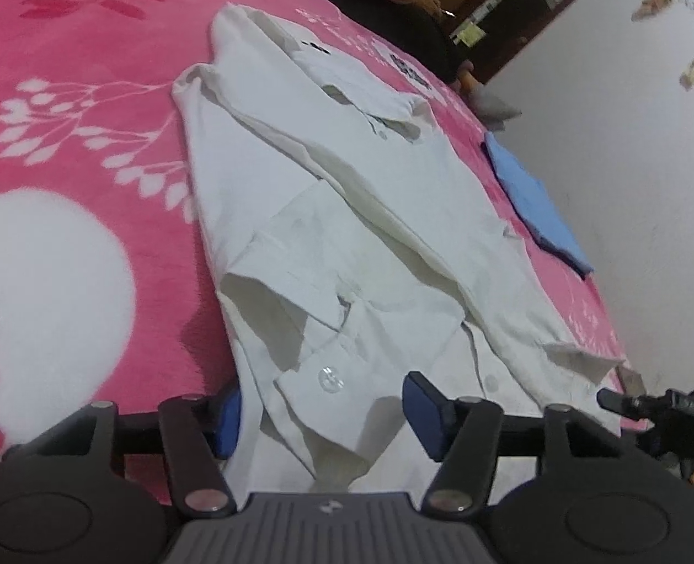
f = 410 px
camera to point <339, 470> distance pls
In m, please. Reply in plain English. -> The camera is separated from point <339, 470> by 0.15 meters.
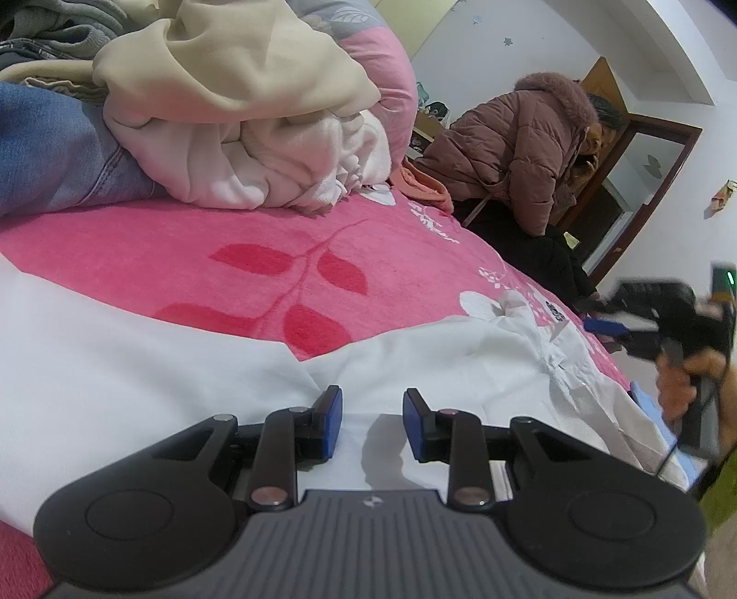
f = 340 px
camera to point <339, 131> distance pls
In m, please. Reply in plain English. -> The camera is separated from point <339, 131> by 0.27 meters.
